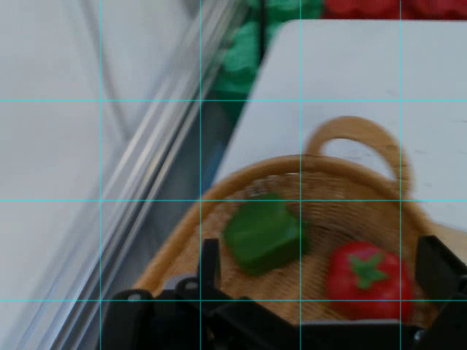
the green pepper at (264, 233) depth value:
16.4 inches
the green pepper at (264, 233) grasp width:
2.8 inches
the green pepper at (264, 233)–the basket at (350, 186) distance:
3.8 inches
